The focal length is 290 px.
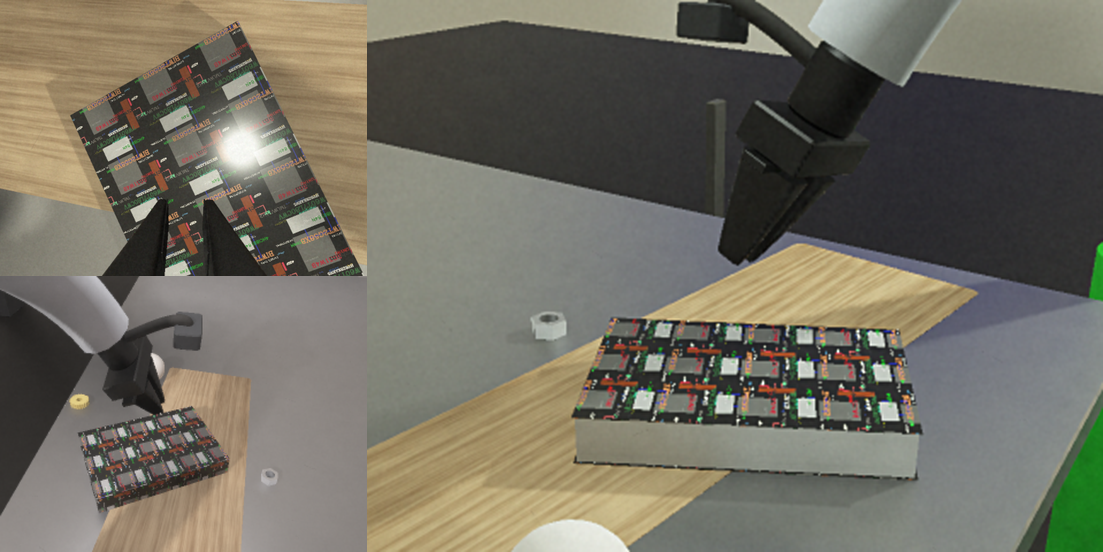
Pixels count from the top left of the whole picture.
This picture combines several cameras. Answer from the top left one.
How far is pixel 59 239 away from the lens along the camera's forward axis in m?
0.29

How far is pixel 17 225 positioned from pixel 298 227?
272 mm

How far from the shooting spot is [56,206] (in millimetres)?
290

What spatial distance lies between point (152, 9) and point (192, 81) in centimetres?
9.1

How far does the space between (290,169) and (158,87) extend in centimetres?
11.7

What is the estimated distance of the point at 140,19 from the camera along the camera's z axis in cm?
26.7

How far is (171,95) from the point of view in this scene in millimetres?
225

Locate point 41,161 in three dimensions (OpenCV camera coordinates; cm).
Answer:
(-14.1, 2.3, 29.2)

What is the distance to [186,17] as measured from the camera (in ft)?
0.84

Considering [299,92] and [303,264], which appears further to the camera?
[299,92]

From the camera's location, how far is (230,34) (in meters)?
0.21

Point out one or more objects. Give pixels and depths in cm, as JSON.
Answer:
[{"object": "book", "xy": [225, 158], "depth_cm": 21.6}]

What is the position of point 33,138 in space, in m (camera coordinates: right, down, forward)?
(-0.150, 0.000, 0.294)

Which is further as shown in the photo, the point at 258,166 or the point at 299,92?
the point at 299,92

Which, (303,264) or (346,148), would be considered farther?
(346,148)

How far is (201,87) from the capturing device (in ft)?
0.72

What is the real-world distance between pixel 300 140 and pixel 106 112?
161 millimetres

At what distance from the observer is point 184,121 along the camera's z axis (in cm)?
22.3
